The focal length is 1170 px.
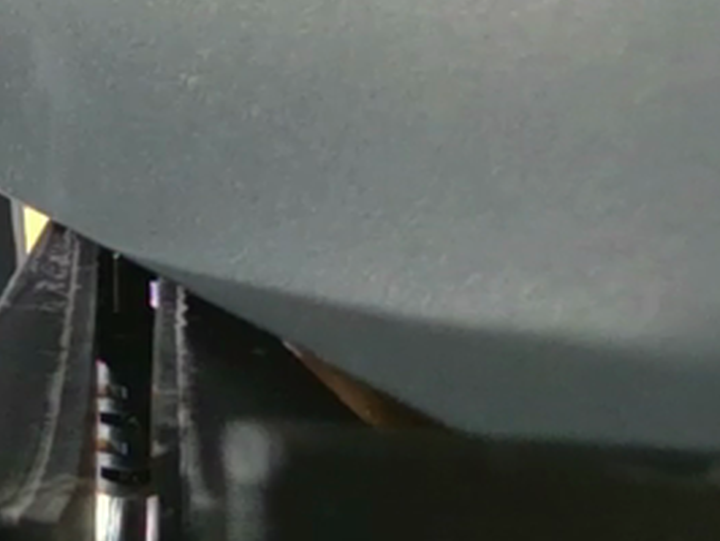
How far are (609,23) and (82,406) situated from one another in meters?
0.05

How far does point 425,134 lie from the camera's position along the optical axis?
8.4 cm

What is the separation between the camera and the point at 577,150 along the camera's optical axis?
0.238 ft

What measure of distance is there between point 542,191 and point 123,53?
0.205ft

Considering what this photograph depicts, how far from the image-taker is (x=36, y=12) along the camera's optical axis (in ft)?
0.48

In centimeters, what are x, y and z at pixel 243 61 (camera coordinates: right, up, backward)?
(-1.0, 1.8, -10.3)

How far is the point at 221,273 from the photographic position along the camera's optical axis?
0.365ft

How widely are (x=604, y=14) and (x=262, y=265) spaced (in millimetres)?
44

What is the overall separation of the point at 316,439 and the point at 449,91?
47 mm

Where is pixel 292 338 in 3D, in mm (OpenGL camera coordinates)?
(-6, -6, -102)

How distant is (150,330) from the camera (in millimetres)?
105

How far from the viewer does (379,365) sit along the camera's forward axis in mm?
92

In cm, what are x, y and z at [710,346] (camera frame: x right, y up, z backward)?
(1.8, -0.4, -6.8)

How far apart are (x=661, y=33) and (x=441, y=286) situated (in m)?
0.03

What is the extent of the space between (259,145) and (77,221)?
4.6 centimetres

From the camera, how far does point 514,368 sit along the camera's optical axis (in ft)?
0.26

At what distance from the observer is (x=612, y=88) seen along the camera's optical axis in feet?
0.23

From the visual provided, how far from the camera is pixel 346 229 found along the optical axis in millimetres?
93
